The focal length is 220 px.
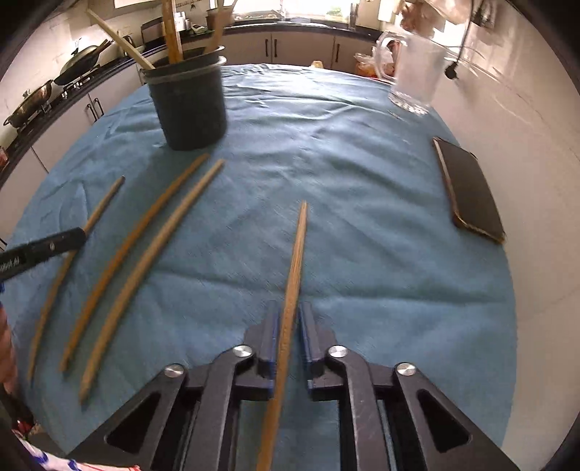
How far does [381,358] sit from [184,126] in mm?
254

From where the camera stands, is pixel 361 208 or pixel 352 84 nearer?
pixel 361 208

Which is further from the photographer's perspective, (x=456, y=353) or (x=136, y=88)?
(x=136, y=88)

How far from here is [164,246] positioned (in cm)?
14.9

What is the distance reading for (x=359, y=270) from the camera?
14.4cm

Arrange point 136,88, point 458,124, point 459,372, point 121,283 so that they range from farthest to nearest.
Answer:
point 136,88 > point 458,124 > point 121,283 > point 459,372

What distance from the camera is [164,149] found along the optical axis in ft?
0.684

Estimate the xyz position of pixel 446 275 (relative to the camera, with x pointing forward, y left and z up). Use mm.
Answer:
(142, -127, -20)

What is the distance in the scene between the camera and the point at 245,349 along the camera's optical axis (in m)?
0.079

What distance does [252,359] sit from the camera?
0.249ft

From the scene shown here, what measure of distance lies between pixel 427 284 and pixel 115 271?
23.7 cm

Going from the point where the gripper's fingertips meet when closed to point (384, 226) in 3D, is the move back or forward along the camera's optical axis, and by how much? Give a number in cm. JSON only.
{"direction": "forward", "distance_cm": 3.3}

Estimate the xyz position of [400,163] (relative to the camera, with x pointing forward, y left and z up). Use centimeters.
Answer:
(20.5, -12.3, 9.4)

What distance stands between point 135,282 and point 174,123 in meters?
0.155

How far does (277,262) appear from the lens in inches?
5.73

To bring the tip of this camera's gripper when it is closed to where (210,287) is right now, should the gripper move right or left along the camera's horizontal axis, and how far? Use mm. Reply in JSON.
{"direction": "left", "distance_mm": 50}

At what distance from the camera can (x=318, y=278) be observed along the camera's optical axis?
0.141 meters

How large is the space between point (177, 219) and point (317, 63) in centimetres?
78.5

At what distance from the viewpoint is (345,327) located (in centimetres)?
12.4

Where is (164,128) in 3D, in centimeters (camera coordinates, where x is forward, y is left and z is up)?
(18.3, 12.8, 12.9)

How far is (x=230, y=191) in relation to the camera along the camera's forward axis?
0.176 m

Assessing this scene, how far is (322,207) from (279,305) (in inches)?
3.27

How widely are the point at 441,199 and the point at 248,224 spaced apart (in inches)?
7.51

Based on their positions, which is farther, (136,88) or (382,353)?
(136,88)

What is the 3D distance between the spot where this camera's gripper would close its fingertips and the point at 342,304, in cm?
3.4

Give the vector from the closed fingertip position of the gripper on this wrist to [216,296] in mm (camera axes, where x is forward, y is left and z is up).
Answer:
(3, 45, 7)

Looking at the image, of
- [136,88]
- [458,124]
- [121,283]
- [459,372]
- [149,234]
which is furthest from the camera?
[136,88]
